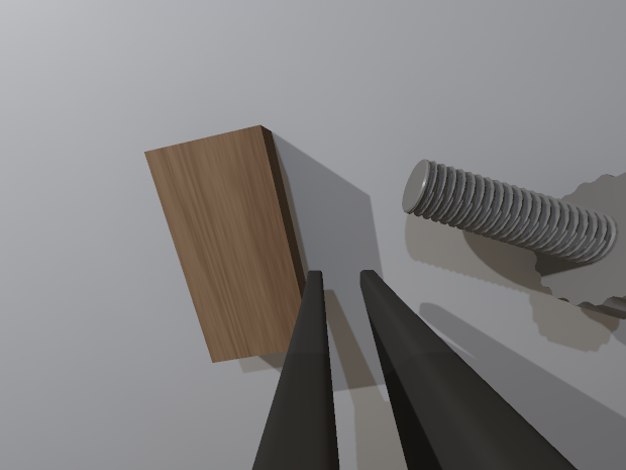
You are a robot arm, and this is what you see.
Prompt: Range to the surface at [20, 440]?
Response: Roughly 6.7 inches from the viewpoint.

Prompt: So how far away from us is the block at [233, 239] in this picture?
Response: I'd say 4.5 inches.

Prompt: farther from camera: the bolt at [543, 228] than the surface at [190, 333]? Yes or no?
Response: No

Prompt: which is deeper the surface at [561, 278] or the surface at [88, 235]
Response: I think the surface at [88, 235].

